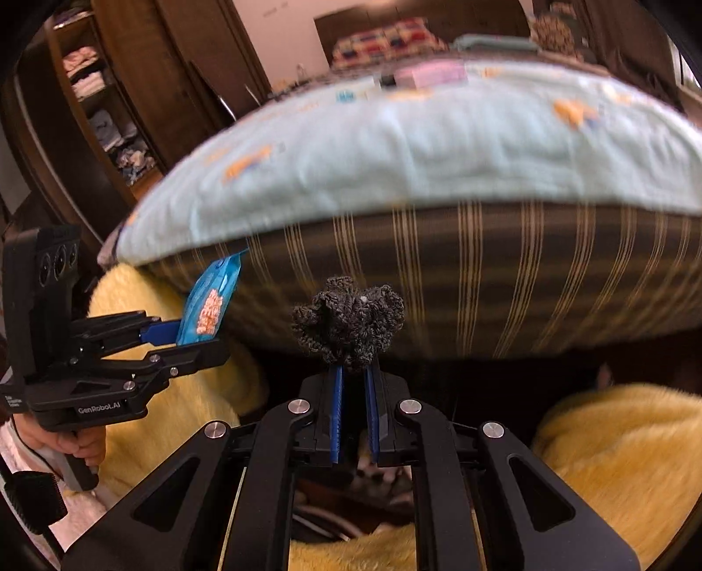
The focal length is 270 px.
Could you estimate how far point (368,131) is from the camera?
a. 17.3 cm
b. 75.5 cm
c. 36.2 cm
a
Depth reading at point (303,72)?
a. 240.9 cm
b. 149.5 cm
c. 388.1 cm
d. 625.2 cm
b
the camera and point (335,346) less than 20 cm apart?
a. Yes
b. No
a
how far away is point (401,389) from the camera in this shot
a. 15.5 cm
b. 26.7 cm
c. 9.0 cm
c
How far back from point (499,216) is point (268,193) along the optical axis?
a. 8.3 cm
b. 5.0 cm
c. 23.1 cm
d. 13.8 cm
b
